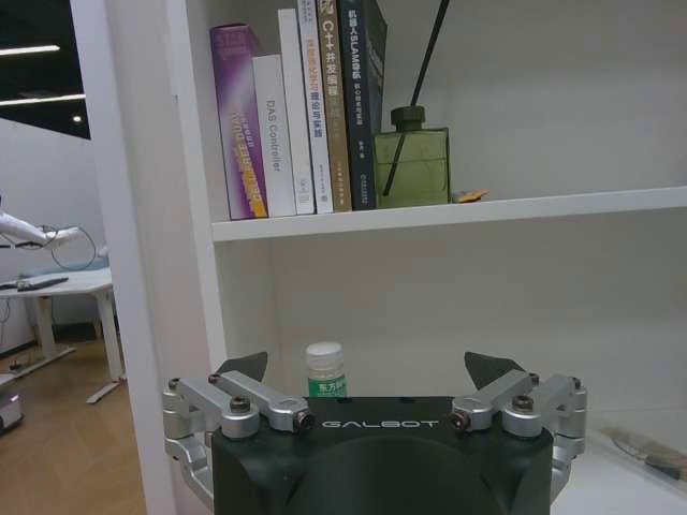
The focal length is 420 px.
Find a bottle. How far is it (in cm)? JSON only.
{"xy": [323, 356], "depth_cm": 44.4}
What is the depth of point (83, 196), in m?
4.485
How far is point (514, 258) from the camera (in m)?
0.637
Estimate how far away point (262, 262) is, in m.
0.596
